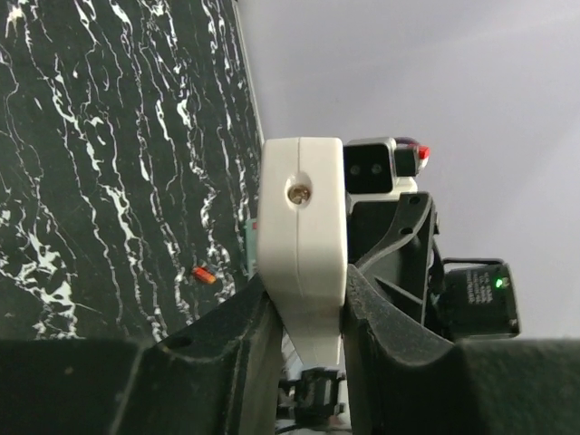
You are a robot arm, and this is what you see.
farther target (pixel [24, 106], pixel [353, 43]) - Pixel [353, 43]
pixel [79, 205] to pixel [274, 178] straight line - 359 mm
line length pixel [24, 106] to pixel [292, 288] - 365 mm
depth at pixel [292, 288] - 97 mm
estimated depth of pixel [4, 189] - 330 mm
closest between pixel [79, 205] and pixel [274, 178] - Pixel [274, 178]
viewer distance to pixel [286, 237] - 89 mm
